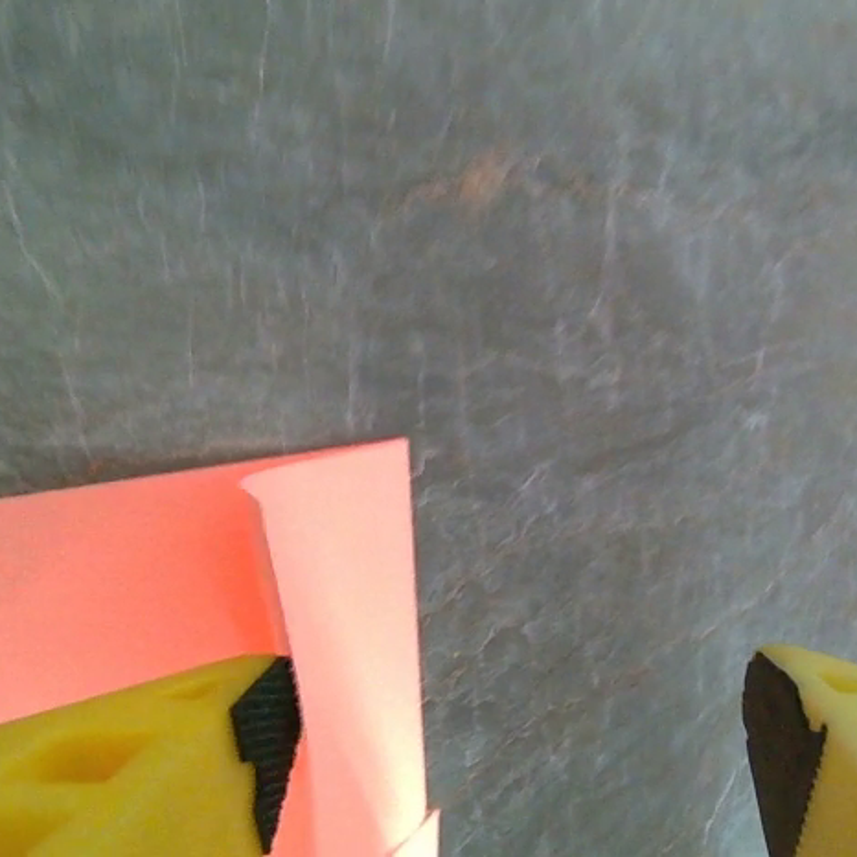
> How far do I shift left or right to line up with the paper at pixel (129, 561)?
It comes to 2.6 inches to the left.
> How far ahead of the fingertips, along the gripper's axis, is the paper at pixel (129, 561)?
About 1.3 inches along the axis.
